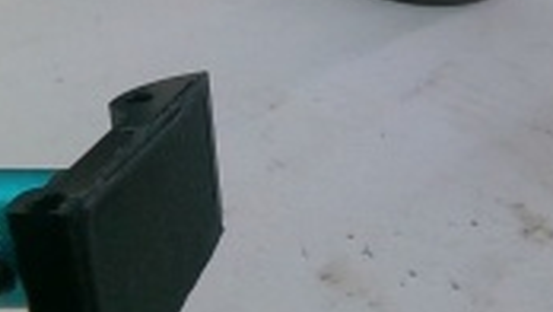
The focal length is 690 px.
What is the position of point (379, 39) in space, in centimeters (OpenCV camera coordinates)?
(5.4, -6.0, 35.1)

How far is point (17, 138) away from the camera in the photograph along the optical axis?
0.281m

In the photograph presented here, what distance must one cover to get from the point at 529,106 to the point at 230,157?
5.34 inches

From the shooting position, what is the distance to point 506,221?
0.238 meters

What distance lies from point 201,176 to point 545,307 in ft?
0.482

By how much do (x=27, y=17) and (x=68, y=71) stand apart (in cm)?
6.0

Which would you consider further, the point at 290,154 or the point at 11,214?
the point at 290,154

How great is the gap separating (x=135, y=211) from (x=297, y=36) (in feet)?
0.915

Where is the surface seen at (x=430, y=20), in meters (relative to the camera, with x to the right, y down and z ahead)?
(0.086, -0.075, 0.371)

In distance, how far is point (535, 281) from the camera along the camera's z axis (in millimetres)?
214

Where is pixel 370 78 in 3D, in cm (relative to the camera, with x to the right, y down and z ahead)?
(4.4, -3.6, 31.9)

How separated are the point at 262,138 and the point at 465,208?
0.085 m

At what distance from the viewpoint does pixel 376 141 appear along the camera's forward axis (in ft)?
0.912

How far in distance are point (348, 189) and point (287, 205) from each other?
23 millimetres

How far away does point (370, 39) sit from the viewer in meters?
0.351

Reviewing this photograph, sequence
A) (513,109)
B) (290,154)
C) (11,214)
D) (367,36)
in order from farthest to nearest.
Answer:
1. (367,36)
2. (513,109)
3. (290,154)
4. (11,214)

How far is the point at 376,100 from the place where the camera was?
0.303 metres

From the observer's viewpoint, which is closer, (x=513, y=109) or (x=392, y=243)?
(x=392, y=243)

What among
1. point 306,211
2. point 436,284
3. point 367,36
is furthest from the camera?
point 367,36

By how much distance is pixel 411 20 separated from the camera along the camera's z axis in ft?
1.216

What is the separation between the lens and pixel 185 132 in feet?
0.311

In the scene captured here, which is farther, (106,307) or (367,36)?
(367,36)

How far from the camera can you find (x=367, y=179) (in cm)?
25.8
